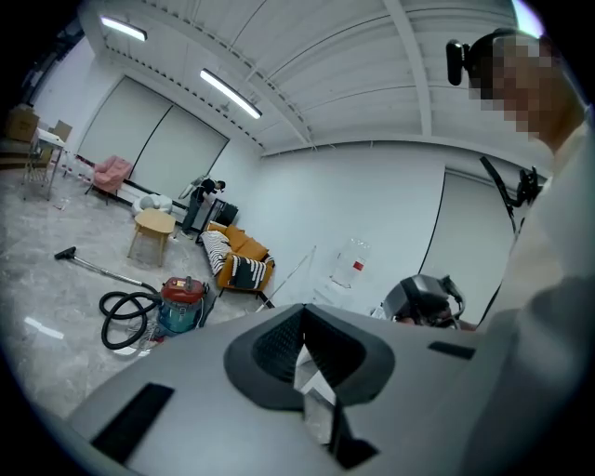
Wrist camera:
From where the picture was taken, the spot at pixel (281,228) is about 2.23 meters away.
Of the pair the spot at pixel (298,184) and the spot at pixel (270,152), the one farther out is the spot at pixel (270,152).
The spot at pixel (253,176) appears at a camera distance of 3.62 meters.
